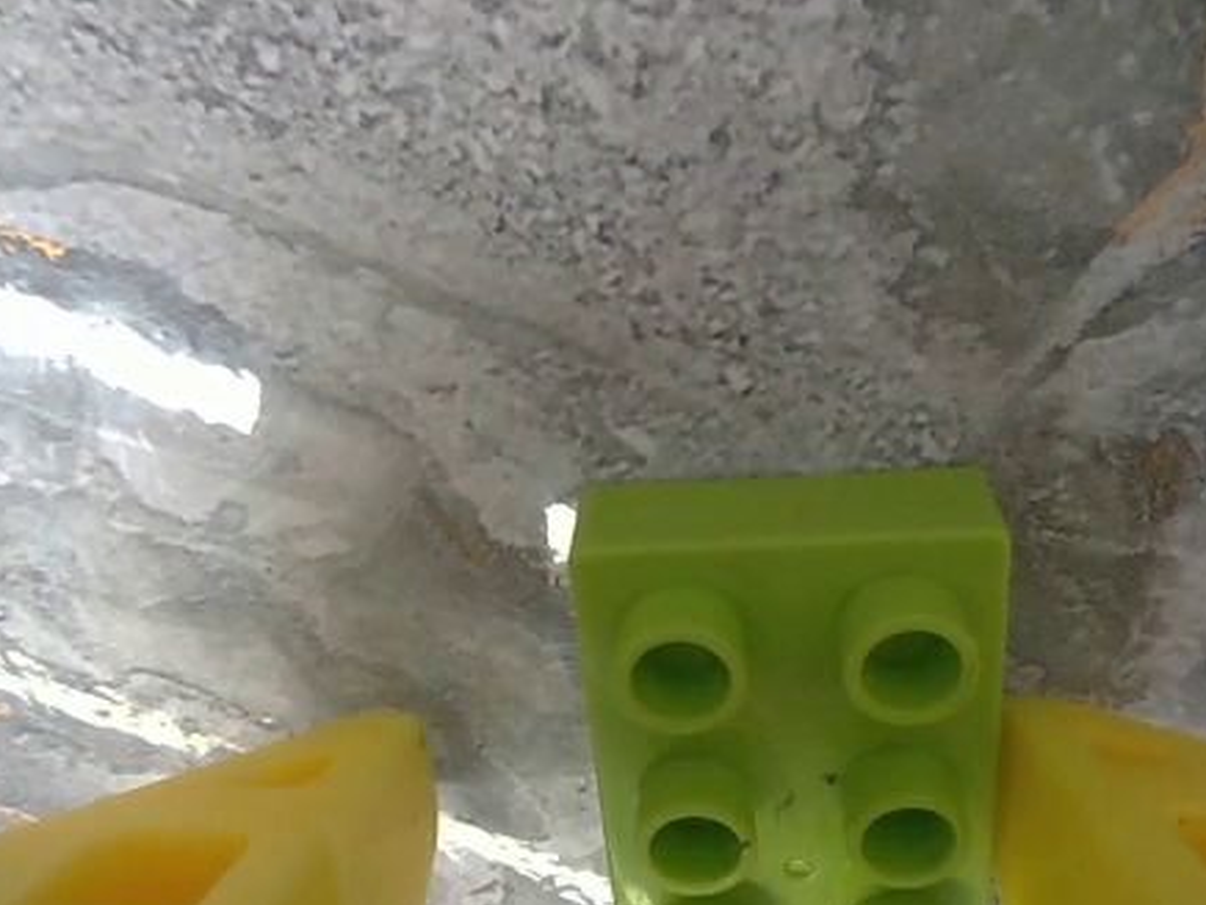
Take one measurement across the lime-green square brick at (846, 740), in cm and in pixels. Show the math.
Actual size ~ 3.0 cm
Edges: (593, 740), (997, 740)
Apparent size = 997 - 593 = 404 px
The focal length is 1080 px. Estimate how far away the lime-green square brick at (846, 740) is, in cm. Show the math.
Distance from the camera = focal length * actual size / apparent size = 1080 * 3.0 / 404 = 8.0 cm
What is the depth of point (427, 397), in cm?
8.3
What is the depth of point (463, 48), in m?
0.07
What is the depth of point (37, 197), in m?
0.08
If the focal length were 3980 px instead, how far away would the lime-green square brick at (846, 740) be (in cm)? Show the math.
Distance from the camera = focal length * actual size / apparent size = 3980 * 3.0 / 404 = 29.6 cm
